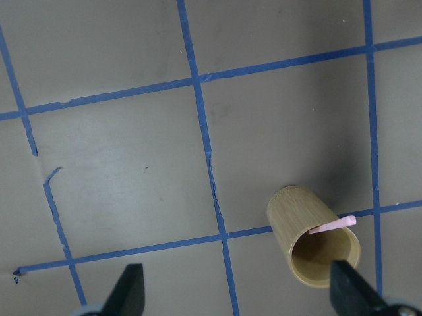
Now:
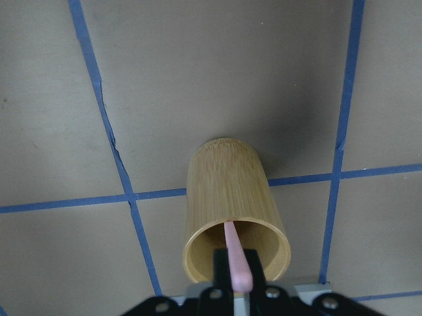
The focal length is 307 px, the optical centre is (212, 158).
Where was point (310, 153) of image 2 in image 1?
[355, 193]
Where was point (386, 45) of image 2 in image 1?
[394, 116]
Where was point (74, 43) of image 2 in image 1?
[197, 129]
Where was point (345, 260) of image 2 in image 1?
[396, 287]
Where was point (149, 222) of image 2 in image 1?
[235, 259]
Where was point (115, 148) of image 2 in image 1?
[216, 198]
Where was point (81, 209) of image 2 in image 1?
[185, 249]
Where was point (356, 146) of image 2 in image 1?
[387, 186]
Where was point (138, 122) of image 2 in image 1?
[233, 177]
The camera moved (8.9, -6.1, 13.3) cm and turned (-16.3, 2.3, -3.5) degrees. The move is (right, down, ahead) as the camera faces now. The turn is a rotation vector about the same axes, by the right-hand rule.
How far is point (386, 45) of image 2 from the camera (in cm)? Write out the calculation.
Match in image 1: (394, 116)
Lens distortion: small
With the camera's turn undone = (394, 116) rotated by (16.3, -2.3, 3.5) degrees = (396, 35)
Shift in x = 396 - 386 = 10 px
Pixels from centre = 396 - 212 = 184 px
Depth = (focal length * move right - pixels from centre * move ahead) / shift = (307 * 8.9 - 184 * 13.3) / 10 = (2732.3 - 2447.2) / 10 = 285.1 / 10 = 28.5 cm
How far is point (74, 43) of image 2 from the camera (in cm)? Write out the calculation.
Match in image 1: (197, 129)
Lens distortion: small
With the camera's turn undone = (197, 129) rotated by (16.3, -2.3, 3.5) degrees = (188, 34)
Shift in x = 188 - 74 = 114 px
Pixels from centre = 188 - 212 = -24 px
Depth = (focal length * move right - pixels from centre * move ahead) / shift = (307 * 8.9 - (-24) * 13.3) / 114 = (2732.3 - (-319.2)) / 114 = 3051.5 / 114 = 26.8 cm
